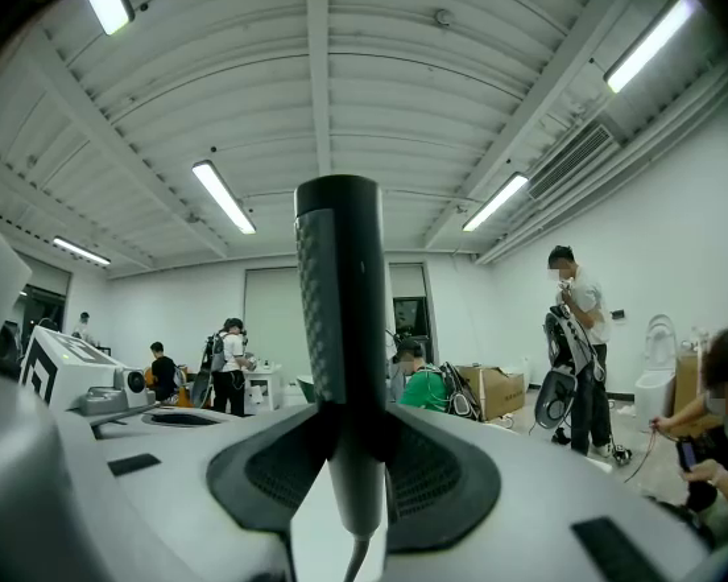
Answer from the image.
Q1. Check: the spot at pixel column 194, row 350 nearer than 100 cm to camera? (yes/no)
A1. no

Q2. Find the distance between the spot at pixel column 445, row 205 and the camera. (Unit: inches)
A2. 107.8 in

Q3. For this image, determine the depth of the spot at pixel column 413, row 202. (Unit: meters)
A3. 2.695 m

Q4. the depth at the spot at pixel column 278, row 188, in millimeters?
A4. 2169 mm

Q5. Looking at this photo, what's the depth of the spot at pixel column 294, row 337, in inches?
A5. 131.2 in

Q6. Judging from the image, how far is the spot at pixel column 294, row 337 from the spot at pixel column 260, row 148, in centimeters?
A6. 282.8 cm

